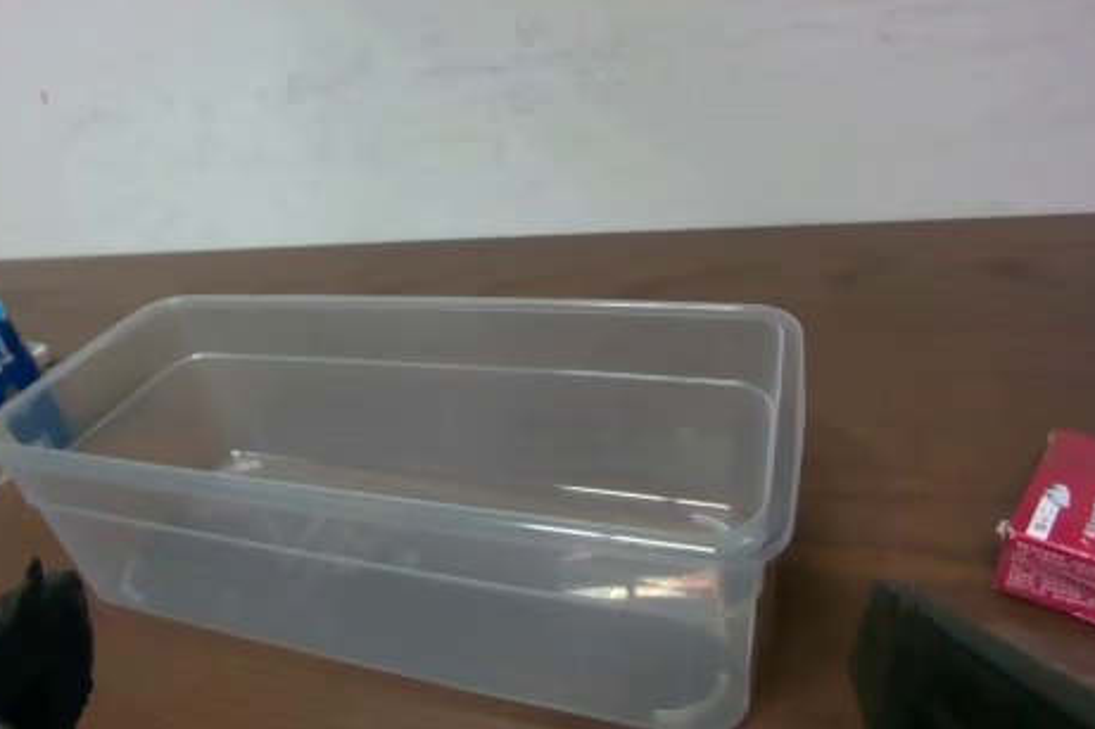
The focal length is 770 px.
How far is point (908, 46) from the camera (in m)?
0.492
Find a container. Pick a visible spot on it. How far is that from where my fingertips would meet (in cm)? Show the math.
Where the fingertips would meet: at (468, 641), depth ~ 9.5 cm
Container: at (326, 433), depth ~ 40.3 cm
Forward = object depth - fingertip depth = 40.3 - 9.5 = 30.8 cm
Right of the fingertips ~ -7.5 cm
Down from the fingertips ~ 0.5 cm
Straight-line distance = sqrt(forward**2 + right**2 + down**2) = sqrt(30.8**2 + (-7.5)**2 + 0.5**2) = 31.7 cm
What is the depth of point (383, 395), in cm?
37.5
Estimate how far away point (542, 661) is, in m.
0.252
